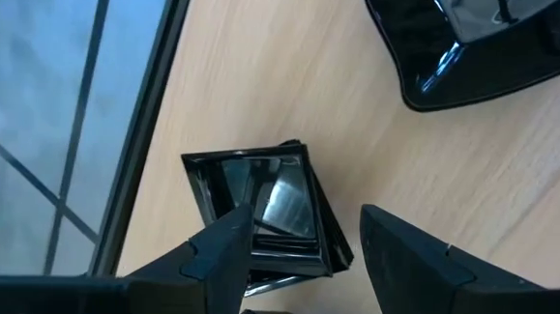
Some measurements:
Give me the range from the camera to point (422, 128). [inches]
The estimated depth of point (422, 128) from the camera is 5.7 in.
What is the depth value of point (1, 36)? [inches]
The camera is separated from point (1, 36) by 51.4 in.
From this vantage point, how far off is point (404, 115)? [inches]
The scene depth at point (404, 115) is 5.8 in.
Point (359, 309): how much farther than point (500, 190)? [inches]
With point (500, 190) set to zero depth, point (359, 309) sits at 1.3 in.
how far point (500, 190) from point (404, 115)
[inches]
Taking depth into account, point (500, 190) and point (404, 115) are 2.0 in apart.
